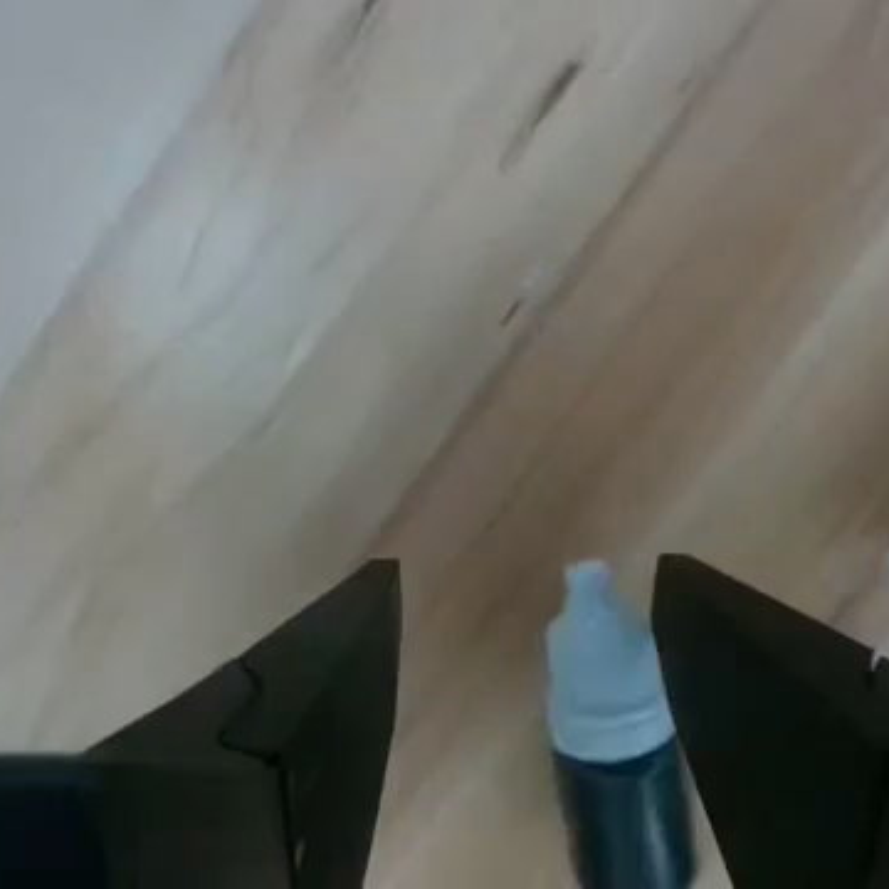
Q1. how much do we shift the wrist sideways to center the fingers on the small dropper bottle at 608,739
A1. Roughly 10 millimetres to the right for the small dropper bottle at 608,739.

